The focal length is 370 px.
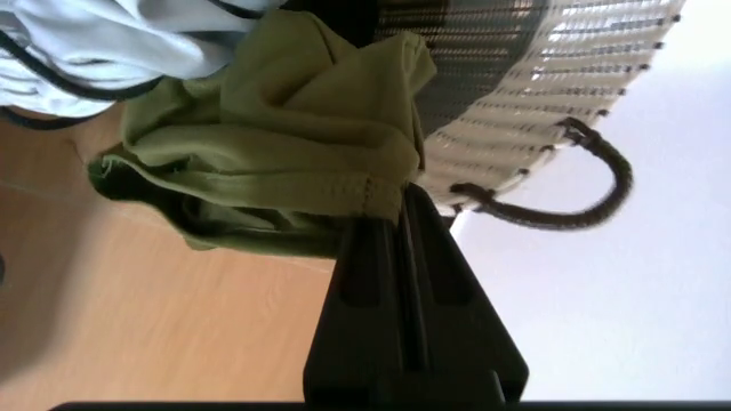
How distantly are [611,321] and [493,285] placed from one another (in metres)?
0.213

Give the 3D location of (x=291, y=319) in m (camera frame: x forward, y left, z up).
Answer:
(0.787, 0.156, -0.238)

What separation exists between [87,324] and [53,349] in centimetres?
6.0

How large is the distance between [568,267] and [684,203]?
0.646ft

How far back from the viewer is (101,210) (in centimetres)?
52.0

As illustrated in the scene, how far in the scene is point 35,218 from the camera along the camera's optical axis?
1.600ft

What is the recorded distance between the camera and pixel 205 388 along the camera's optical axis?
2.480 feet

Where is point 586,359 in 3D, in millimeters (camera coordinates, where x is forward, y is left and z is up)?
(610, -368, -252)

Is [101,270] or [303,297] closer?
[101,270]

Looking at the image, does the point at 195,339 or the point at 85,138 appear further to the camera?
the point at 195,339

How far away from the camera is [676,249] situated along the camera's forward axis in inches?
22.01

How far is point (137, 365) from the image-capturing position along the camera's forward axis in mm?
657

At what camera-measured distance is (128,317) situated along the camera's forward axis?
60.7 cm

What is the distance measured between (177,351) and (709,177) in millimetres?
926

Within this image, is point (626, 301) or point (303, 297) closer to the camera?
point (626, 301)

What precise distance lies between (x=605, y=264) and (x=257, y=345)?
0.678 m

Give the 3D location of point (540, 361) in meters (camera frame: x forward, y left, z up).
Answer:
(0.660, -0.315, -0.276)

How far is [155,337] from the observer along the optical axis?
64.8 cm

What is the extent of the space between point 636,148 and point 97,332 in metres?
0.943

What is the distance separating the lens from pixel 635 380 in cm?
55.8

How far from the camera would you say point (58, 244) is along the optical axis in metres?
0.514
